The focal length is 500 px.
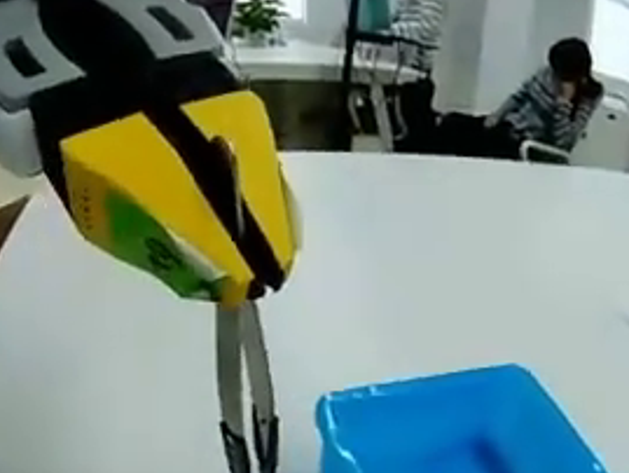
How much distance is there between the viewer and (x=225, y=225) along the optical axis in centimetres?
10.1

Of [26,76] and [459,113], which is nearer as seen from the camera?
[26,76]

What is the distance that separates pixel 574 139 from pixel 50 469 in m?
2.238

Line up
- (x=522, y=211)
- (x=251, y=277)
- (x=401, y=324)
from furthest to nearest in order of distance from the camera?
1. (x=522, y=211)
2. (x=401, y=324)
3. (x=251, y=277)

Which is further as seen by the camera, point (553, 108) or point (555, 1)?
point (555, 1)

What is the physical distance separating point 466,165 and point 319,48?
2.586 m

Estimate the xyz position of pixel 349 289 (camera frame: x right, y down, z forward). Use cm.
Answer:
(2.9, 4.3, 40.2)

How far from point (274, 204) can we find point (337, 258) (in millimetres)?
349

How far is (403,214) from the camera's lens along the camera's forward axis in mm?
563

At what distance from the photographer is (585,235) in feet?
1.902

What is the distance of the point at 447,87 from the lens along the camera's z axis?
178.67 inches

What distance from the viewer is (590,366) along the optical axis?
1.096 ft

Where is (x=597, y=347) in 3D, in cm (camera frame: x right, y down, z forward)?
(23.7, 8.5, 35.7)

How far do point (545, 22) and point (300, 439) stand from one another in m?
4.465

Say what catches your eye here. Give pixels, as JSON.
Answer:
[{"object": "tweezers", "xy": [234, 373]}]

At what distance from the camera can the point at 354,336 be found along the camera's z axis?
346mm

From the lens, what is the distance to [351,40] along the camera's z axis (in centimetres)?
181.4

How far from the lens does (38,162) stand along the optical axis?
10.8cm
